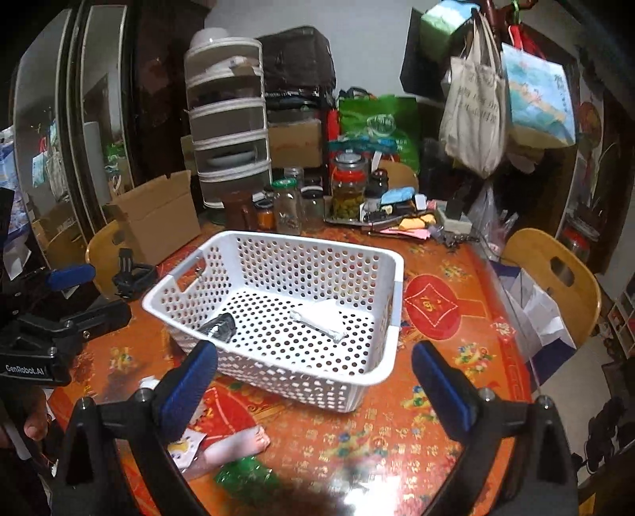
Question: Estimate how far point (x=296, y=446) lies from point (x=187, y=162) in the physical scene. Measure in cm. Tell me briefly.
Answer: My estimate is 129.3 cm.

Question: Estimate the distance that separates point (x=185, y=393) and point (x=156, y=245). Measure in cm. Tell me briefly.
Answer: It's about 59.2 cm.

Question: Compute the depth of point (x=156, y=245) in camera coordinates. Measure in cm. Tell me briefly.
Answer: 53.1 cm from the camera.

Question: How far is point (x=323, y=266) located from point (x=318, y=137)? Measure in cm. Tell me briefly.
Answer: 81.1 cm

